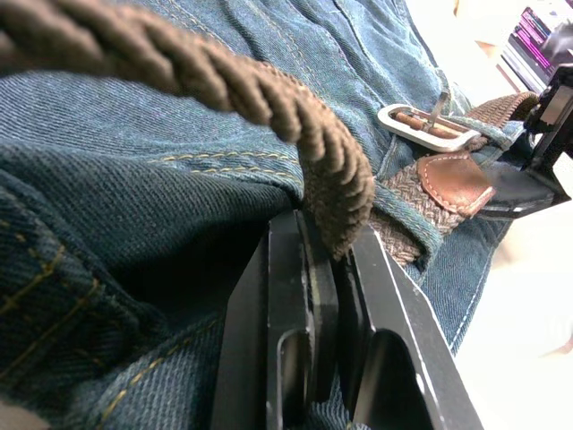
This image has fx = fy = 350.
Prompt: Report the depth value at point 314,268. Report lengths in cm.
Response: 6.7 centimetres

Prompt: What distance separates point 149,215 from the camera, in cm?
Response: 7.1 centimetres

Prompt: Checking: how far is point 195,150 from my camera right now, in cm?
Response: 10.2 centimetres

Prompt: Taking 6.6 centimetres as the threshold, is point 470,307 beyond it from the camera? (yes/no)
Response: yes

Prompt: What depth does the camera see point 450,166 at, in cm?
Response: 15.2 centimetres

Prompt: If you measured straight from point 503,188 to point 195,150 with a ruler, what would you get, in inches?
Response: 5.9 inches

